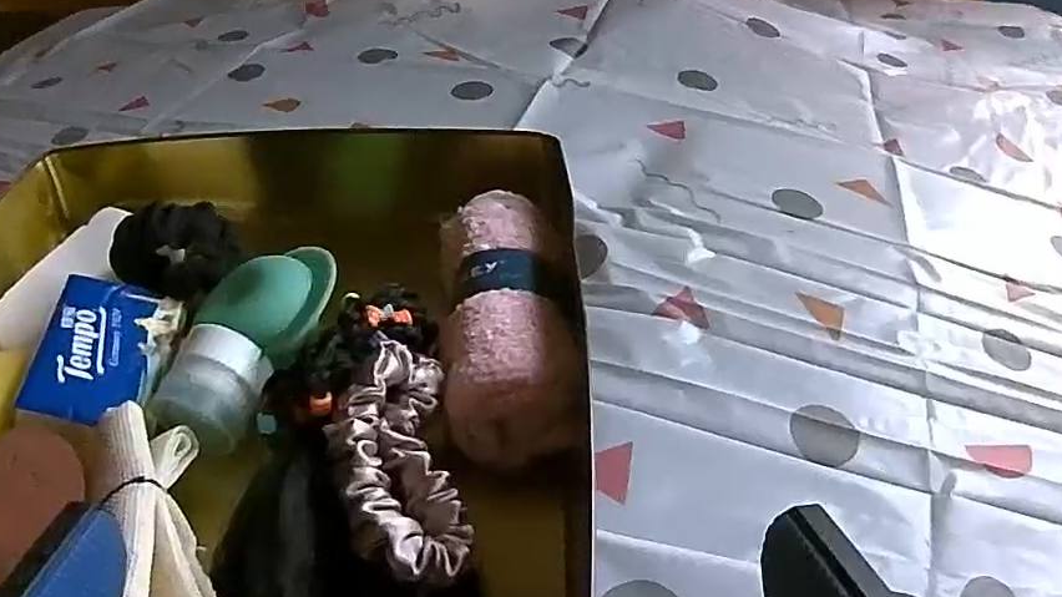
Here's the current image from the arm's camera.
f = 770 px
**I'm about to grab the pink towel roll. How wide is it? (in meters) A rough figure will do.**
0.05 m

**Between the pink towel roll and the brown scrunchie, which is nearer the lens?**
the brown scrunchie

